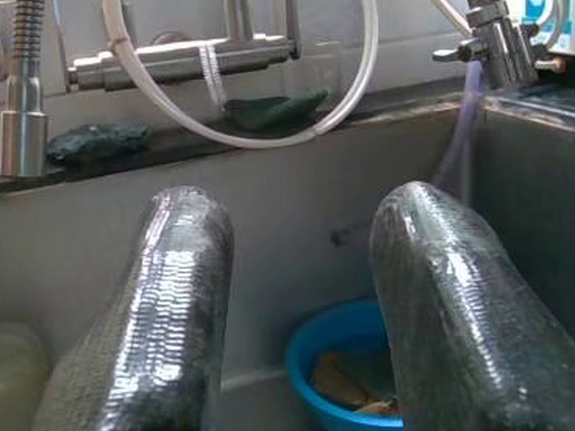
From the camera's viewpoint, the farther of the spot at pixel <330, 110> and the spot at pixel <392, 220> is the spot at pixel <330, 110>.
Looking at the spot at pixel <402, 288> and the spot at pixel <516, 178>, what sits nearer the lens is the spot at pixel <402, 288>.
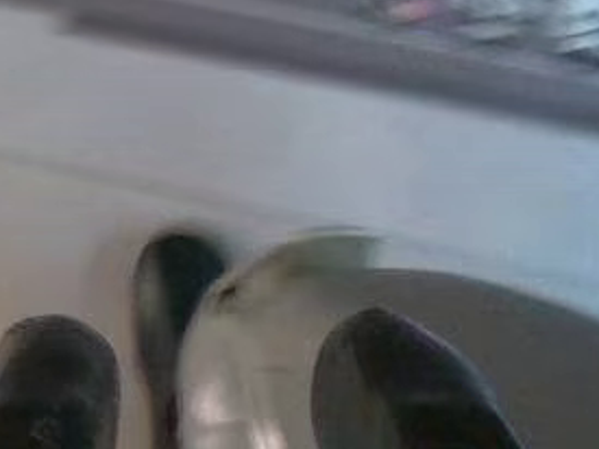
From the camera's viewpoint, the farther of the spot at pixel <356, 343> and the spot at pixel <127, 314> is the spot at pixel <127, 314>.
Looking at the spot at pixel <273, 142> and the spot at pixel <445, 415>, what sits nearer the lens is the spot at pixel <445, 415>.
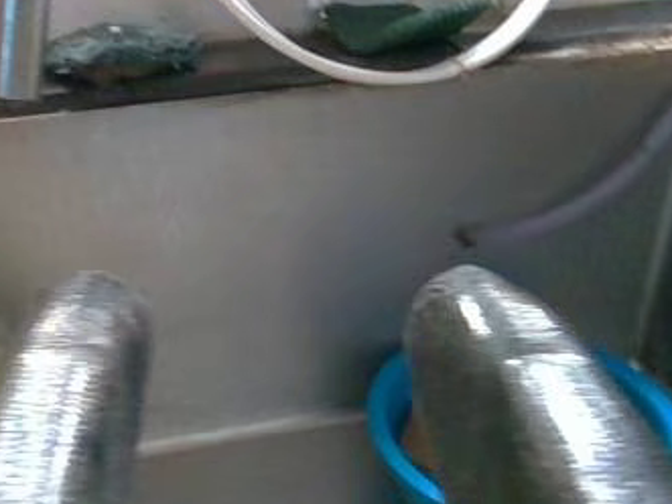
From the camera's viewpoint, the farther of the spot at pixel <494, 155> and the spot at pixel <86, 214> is the spot at pixel <494, 155>.
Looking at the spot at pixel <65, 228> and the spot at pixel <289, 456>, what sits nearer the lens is the spot at pixel <65, 228>.
